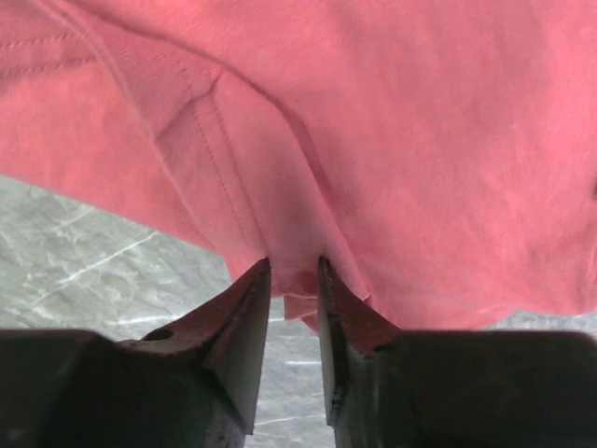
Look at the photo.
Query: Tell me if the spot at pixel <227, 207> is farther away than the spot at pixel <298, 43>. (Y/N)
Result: Y
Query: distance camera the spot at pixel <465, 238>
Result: roughly 0.171m
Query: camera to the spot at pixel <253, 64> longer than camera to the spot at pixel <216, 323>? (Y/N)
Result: Y
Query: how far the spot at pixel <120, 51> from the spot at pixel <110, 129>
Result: roughly 0.026m
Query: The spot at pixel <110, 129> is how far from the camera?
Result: roughly 0.117m
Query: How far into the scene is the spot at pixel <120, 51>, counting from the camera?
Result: roughly 0.100m
